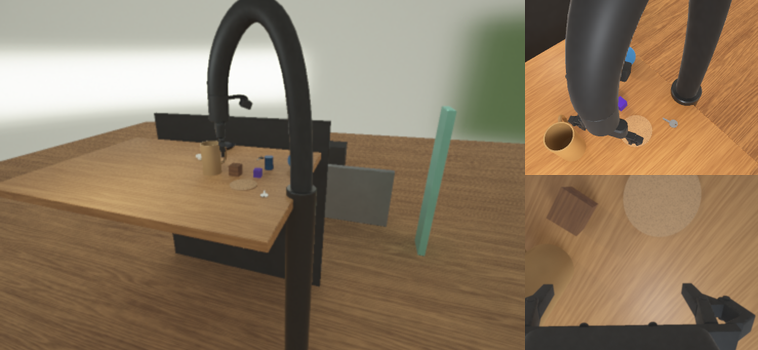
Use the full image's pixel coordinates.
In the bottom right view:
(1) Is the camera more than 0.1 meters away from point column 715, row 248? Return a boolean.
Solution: true
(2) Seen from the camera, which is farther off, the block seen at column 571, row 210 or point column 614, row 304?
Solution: point column 614, row 304
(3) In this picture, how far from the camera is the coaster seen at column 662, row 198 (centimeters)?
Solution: 22
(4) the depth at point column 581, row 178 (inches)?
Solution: 8
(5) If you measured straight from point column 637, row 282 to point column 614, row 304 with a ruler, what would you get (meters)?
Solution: 0.05
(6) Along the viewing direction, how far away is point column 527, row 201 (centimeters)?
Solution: 22
